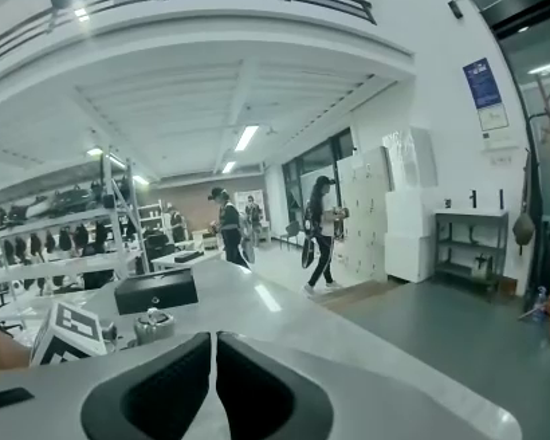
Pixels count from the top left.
**What's the range from the camera to the spot at (369, 101)? Round it.**
10 feet

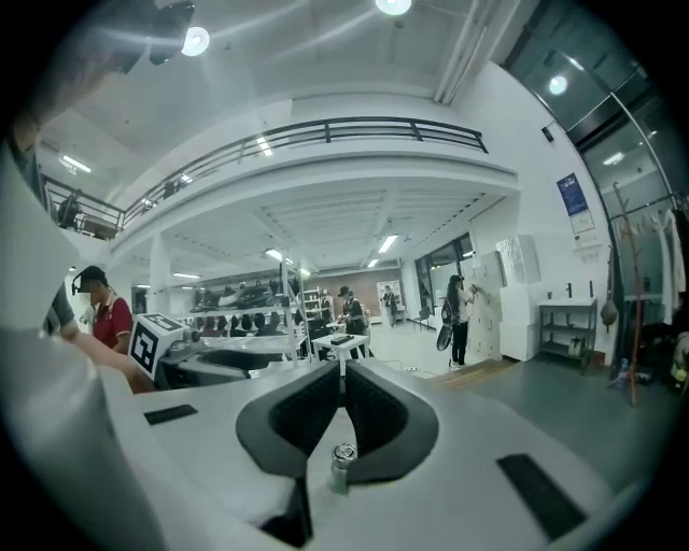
**What's the range from the camera to the spot at (323, 223)? Round it.**
10 feet

